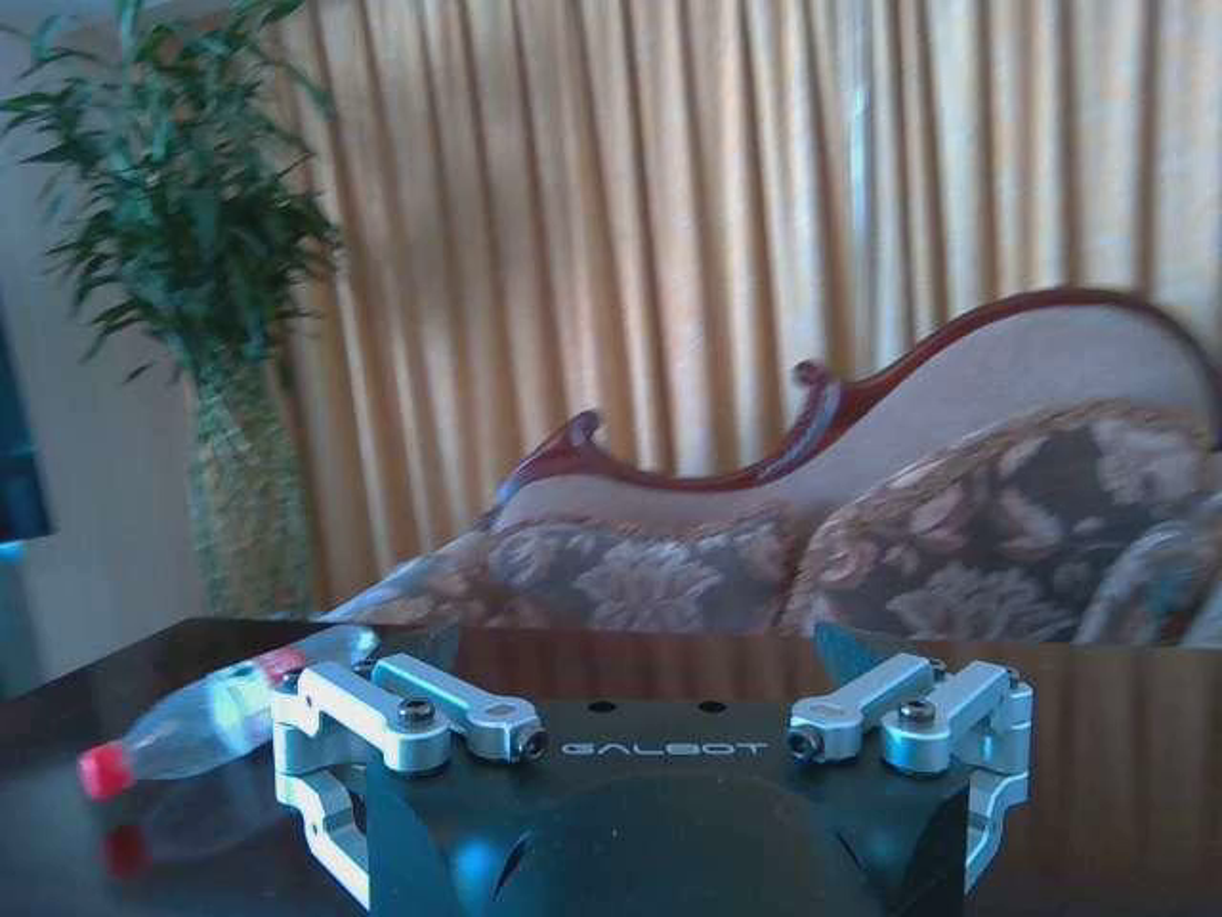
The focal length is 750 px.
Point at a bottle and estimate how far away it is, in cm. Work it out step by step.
Pixel: (214, 721)
Edge pixels: (212, 675), (248, 751)
Apparent size = √((248 − 212)² + (751 − 675)²) = 84 px
Physical size ≈ 6.1 cm
Depth = focal length × physical size ÷ apparent size = 750 × 6.1 ÷ 84 = 54.5 cm
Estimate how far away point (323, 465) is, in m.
2.87
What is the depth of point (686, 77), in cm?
222.0
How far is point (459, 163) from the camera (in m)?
2.49
